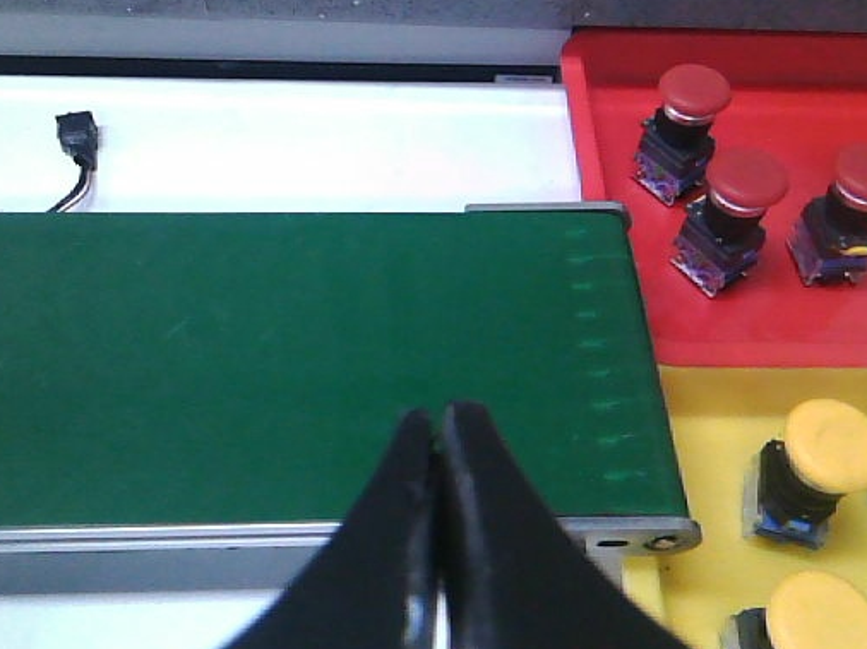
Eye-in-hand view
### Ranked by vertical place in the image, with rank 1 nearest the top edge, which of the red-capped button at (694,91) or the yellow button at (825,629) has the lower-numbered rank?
the red-capped button

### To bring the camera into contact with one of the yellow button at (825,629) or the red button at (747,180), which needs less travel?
the yellow button

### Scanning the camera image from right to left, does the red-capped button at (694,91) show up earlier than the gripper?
yes

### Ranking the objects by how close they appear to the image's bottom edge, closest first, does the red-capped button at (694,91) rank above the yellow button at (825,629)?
no

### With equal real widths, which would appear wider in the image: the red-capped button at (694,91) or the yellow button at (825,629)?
the yellow button

